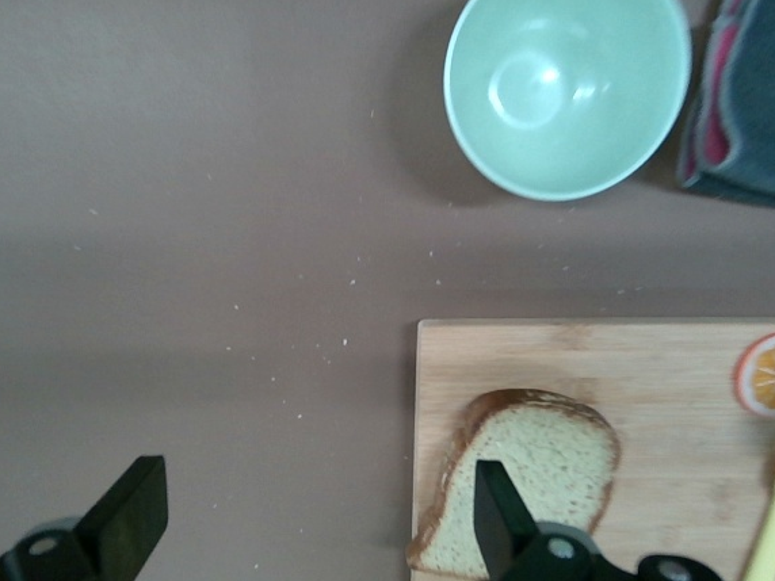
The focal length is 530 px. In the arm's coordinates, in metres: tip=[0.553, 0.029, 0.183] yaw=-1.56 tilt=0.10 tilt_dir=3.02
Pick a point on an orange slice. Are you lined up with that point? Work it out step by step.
Orange slice: pixel (766, 373)
Going straight down, the gripper lands at: (343, 314)
Gap right in the image ≈ 0.270 m
Gap up in the image ≈ -0.037 m
Image right, in the arm's axes = (cos(yaw), sin(yaw)) = (cos(-1.56), sin(-1.56)) = (0.011, -1.000)
Image up, in the arm's axes = (-sin(yaw), cos(yaw)) = (1.000, 0.011)
Move = gap right × image right + gap up × image up = 0.270 × (0.011, -1.000) + (-0.037) × (1.000, 0.011) = (-0.034, -0.270) m
New position = tip + move = (0.553, 0.029) + (-0.034, -0.270) = (0.519, -0.241) m
Distance to move = √((-0.034)² + (-0.270)²) = 0.272 m
Lined up (within 0.02 m)? 0.272 ≥ 0.02, so no
